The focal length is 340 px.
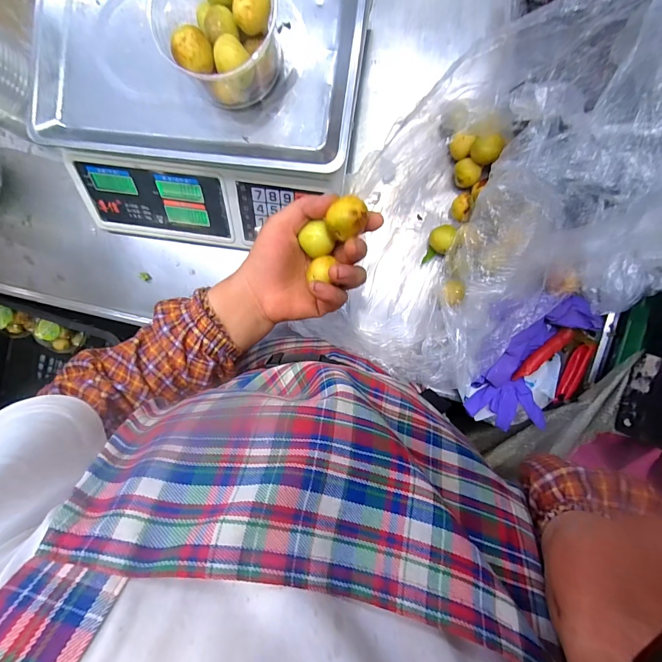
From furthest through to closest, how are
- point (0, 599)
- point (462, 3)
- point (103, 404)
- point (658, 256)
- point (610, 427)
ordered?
point (462, 3) → point (610, 427) → point (658, 256) → point (103, 404) → point (0, 599)

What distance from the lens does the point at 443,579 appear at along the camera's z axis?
0.470 feet

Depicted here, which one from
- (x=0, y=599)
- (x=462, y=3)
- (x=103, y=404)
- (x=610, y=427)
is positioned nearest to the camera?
(x=0, y=599)

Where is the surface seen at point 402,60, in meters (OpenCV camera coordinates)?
(0.090, -0.345, 0.446)

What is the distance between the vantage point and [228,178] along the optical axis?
38.6 centimetres

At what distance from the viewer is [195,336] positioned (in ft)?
0.959

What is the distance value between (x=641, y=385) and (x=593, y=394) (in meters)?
0.043

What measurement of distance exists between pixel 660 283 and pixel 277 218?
400mm

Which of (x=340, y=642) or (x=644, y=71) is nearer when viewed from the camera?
(x=340, y=642)

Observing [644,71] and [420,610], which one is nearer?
[420,610]

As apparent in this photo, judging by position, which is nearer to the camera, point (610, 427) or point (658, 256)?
point (658, 256)

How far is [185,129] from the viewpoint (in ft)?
1.191

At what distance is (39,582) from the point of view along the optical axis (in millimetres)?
120

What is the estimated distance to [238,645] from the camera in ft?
0.407

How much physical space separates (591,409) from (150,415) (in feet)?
1.465

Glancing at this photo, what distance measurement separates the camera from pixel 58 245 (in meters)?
0.488

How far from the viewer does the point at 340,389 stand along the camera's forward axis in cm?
20.3

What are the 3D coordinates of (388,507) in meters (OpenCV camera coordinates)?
(0.027, 0.085, 0.160)

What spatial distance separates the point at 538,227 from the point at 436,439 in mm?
240

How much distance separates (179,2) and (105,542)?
483 mm

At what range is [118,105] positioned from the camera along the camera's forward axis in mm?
371

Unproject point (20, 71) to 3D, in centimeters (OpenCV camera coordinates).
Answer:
(-37.2, -30.9, 41.5)

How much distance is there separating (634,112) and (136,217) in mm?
544
